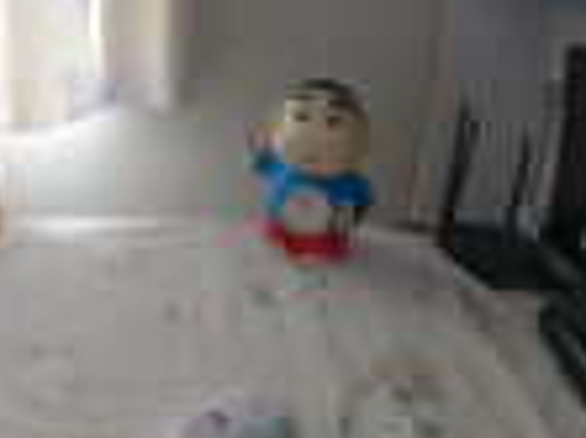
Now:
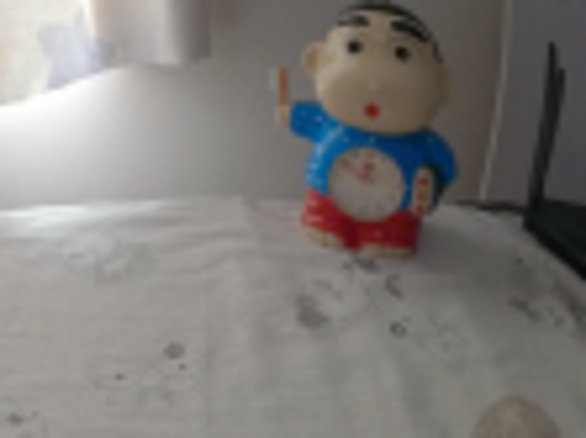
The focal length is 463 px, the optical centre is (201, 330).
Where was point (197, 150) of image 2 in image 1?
[177, 178]
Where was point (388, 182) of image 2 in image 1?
[321, 209]
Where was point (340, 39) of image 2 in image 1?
[292, 109]
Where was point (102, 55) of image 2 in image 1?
[106, 95]
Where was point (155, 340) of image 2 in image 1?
[160, 308]
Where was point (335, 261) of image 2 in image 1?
[281, 263]
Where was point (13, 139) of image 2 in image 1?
[24, 159]
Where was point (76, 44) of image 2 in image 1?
[88, 87]
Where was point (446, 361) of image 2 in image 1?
[354, 327]
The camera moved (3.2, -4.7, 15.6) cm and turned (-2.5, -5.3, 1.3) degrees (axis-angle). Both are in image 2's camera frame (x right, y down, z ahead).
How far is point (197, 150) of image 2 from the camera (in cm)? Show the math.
Same point in image 1: (177, 178)
Lens distortion: too large to triangulate
Estimated depth: about 67.7 cm
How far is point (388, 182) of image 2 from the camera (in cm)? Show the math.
Same point in image 1: (321, 209)
Lens distortion: too large to triangulate
Estimated depth: about 34.2 cm
